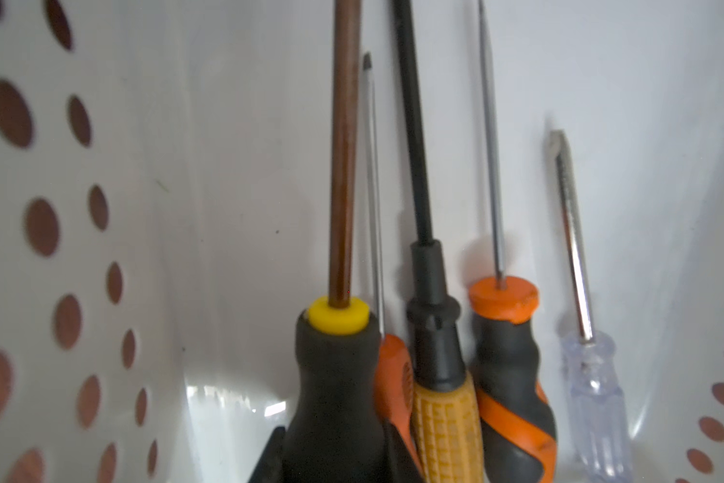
[request] Compared with the jaws, is the long black-and-yellow screwdriver at pixel <445, 418> on the left or the right?
a: left b: right
[reply] b
[request] What is the forward (approach-axis) distance from the jaw tips to the long black-and-yellow screwdriver at pixel <445, 418>?
[reply] 8 millimetres.
